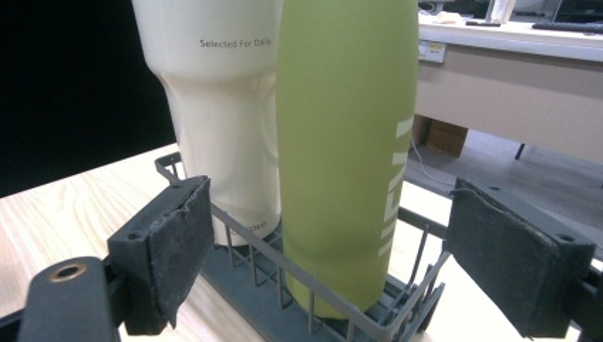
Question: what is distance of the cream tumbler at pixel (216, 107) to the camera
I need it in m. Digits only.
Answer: 0.196

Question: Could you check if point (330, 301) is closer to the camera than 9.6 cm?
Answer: No

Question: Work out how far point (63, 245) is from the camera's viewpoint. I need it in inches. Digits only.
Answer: 12.7

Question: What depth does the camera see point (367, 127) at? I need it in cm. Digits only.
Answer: 13.2

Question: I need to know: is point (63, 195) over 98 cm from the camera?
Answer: No

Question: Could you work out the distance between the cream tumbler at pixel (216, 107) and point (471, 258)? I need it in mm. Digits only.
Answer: 162

